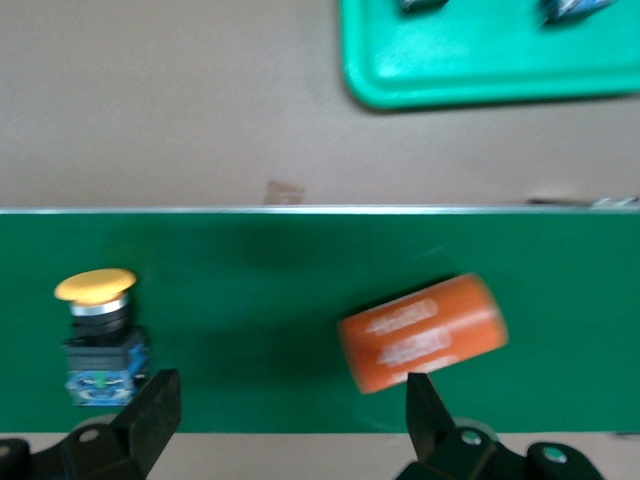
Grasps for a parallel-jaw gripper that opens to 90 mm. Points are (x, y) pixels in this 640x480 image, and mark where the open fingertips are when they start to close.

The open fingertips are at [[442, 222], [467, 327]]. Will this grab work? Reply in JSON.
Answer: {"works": false, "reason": "finger_hits_object"}

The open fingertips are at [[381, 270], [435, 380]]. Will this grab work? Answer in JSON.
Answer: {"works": true}

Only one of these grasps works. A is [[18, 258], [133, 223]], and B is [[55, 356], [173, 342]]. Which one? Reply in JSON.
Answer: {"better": "B", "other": "misses"}

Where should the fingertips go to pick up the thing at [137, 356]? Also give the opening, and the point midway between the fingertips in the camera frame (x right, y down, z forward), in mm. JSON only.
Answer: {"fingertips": [[65, 334], [158, 331]], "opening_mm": 58, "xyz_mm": [-129, 56, 236]}

